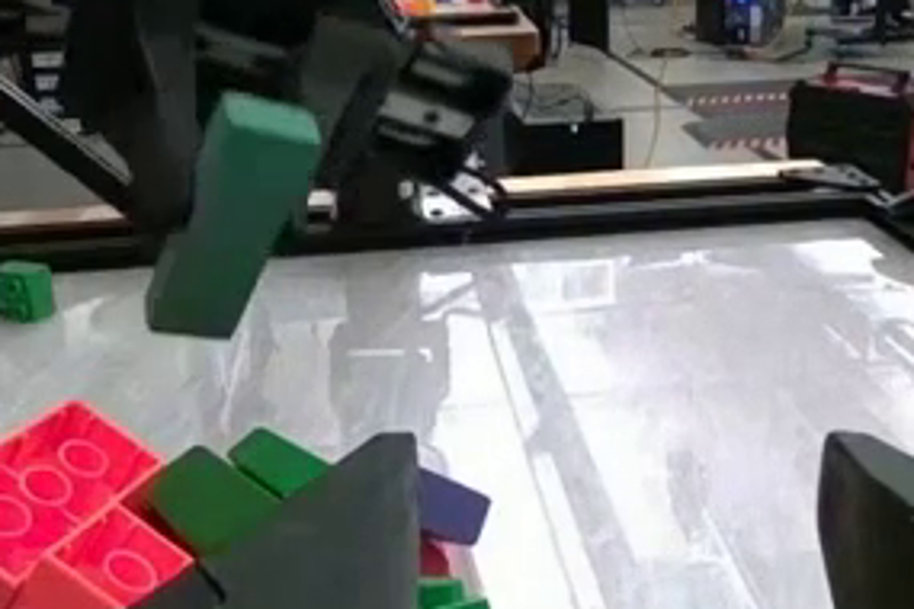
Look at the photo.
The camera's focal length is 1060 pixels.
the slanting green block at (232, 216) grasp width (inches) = 1
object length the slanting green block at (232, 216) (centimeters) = 7
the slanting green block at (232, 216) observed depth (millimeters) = 264
